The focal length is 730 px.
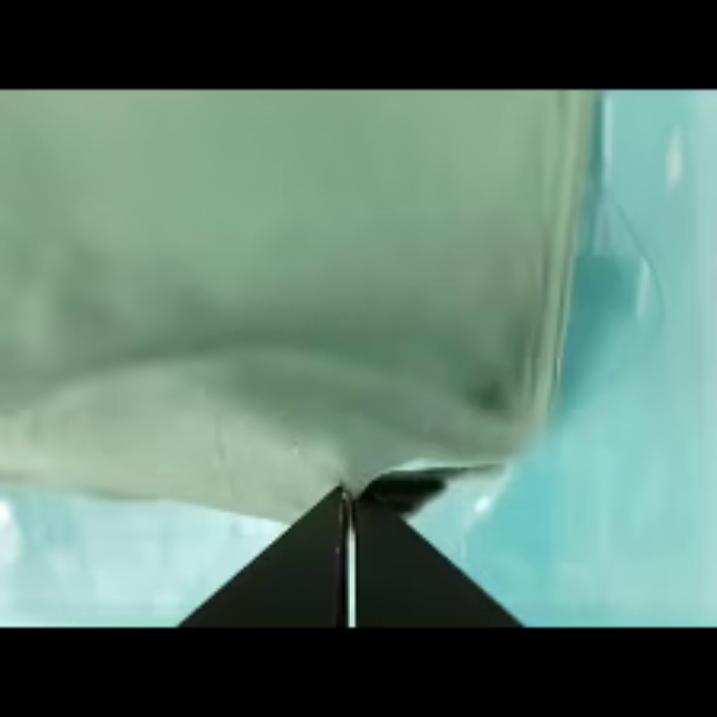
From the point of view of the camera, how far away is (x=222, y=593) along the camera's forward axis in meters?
0.11

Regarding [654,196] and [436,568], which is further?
[654,196]

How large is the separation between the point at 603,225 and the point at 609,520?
12.1 cm

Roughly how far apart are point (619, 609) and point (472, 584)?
0.771 ft

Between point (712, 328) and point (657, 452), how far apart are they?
0.05 metres

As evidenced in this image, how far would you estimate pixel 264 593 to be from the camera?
11.3cm

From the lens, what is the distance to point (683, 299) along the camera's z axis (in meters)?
0.27

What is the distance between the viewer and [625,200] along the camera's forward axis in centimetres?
26.7

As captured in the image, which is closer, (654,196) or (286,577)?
(286,577)

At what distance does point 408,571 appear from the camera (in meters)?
0.12

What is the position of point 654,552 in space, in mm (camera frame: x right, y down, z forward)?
(143, 64, 306)

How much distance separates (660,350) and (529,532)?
9.3cm

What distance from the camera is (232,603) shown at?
0.11 metres

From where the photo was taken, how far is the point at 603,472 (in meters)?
0.30

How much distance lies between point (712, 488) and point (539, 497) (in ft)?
0.21

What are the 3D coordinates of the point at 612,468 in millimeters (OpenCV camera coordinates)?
(123, 29, 299)

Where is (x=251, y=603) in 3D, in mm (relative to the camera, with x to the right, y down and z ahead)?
(-9, 31, 110)

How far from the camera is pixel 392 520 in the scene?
147 mm

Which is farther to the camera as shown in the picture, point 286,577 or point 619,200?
point 619,200

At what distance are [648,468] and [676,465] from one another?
0.035 feet

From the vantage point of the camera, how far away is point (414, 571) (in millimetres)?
122
